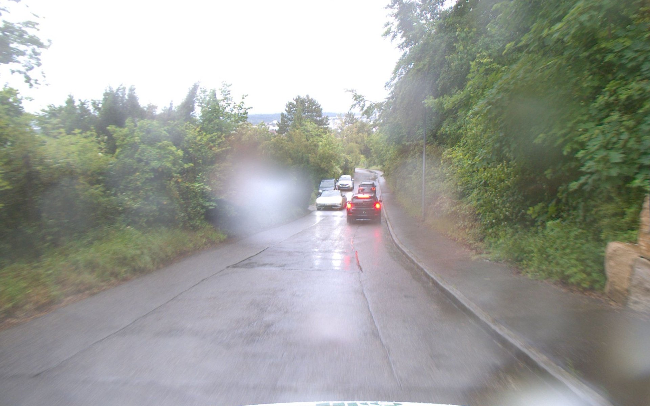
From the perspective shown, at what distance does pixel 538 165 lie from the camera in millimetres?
12023

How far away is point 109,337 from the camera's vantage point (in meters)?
5.63

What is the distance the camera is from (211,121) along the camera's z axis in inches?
752

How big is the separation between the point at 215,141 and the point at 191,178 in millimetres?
1320

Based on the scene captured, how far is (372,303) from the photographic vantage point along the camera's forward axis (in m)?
7.65

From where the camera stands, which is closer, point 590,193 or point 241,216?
point 590,193

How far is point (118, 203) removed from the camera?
1147cm

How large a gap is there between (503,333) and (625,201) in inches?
122

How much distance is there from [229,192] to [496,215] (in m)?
7.99

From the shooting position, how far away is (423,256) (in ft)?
40.5

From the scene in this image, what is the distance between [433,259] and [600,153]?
4.67m

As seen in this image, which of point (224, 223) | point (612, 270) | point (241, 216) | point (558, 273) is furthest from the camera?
point (241, 216)

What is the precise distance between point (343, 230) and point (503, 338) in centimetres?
1547

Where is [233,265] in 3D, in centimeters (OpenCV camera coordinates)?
(-194, 125, 1094)

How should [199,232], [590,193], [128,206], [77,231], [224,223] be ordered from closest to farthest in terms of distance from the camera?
[590,193], [77,231], [128,206], [199,232], [224,223]

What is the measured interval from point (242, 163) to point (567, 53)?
1069cm

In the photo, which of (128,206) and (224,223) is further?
(224,223)

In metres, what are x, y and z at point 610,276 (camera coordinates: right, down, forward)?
(3.73, 0.97, 7.27)

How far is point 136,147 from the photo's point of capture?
41.2 feet

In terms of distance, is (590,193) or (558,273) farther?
(590,193)

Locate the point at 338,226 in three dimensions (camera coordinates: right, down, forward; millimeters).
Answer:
(332, 1101, 23961)

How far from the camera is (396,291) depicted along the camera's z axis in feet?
28.6

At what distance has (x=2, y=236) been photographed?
7515 mm
